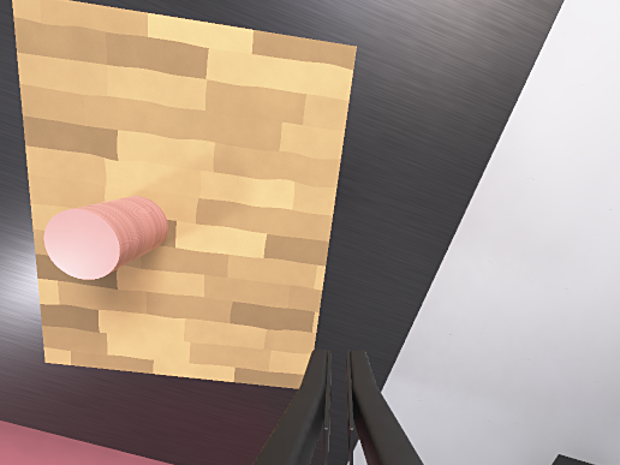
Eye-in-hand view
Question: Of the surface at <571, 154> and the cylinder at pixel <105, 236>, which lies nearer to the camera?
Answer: cylinder at pixel <105, 236>

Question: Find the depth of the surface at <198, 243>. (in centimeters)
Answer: 28.2

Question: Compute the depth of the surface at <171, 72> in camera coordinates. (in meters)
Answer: 0.247

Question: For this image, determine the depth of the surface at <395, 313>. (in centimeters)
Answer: 28.8

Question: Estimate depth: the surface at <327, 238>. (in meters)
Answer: 0.273

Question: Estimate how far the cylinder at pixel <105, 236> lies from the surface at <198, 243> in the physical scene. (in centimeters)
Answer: 7.6

